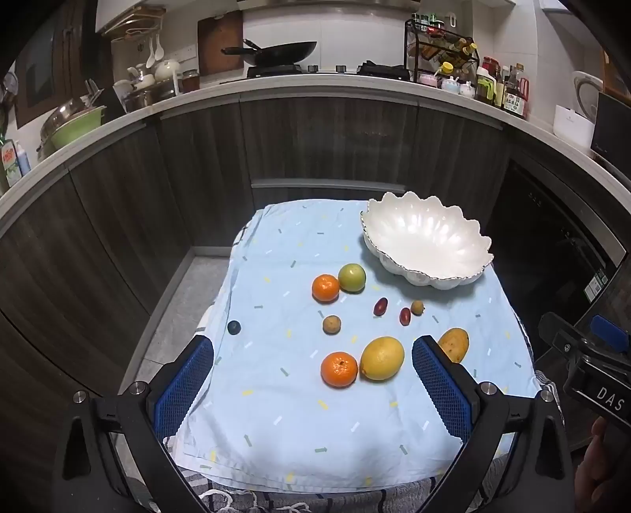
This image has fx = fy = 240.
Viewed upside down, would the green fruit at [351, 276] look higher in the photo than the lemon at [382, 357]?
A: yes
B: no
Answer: B
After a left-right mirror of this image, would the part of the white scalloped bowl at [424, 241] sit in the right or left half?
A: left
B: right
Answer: A
